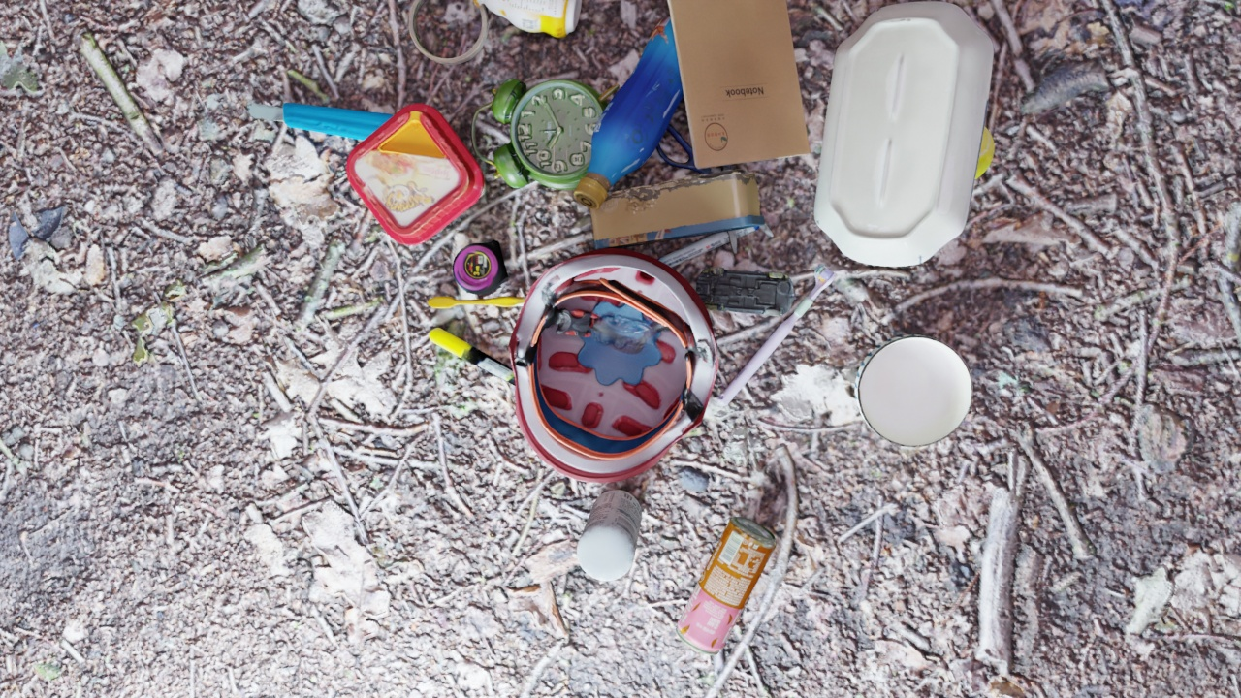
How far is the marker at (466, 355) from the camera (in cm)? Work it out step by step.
Opposite edges: (429, 332), (514, 378)
True size parallel to the image plane ≈ 10.9 cm
Apparent size = √((514 - 429)² + (378 - 332)²) = 97 px
Focal length ≈ 890 px
Distance from the camera = focal length · true size / apparent size = 890 · 10.9 / 97 = 100.0 cm
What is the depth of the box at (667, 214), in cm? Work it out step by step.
Opposite edges: (591, 221), (759, 197)
True size parallel to the image plane ≈ 17.4 cm
Apparent size = √((759 - 591)² + (221 - 197)²) = 170 px
Distance from the camera = focal length · true size / apparent size = 890 · 17.4 / 170 = 91.1 cm
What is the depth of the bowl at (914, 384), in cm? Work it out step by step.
Opposite edges: (855, 391), (972, 391)
True size parallel to the image plane ≈ 12.3 cm
Apparent size = 972 - 855 = 117 px
Distance from the camera = focal length · true size / apparent size = 890 · 12.3 / 117 = 93.6 cm
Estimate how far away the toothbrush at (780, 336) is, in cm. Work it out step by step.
Opposite edges: (829, 268), (722, 408)
True size parallel to the image plane ≈ 19.2 cm
Apparent size = √((829 - 722)² + (408 - 268)²) = 176 px
Distance from the camera = focal length · true size / apparent size = 890 · 19.2 / 176 = 97.1 cm
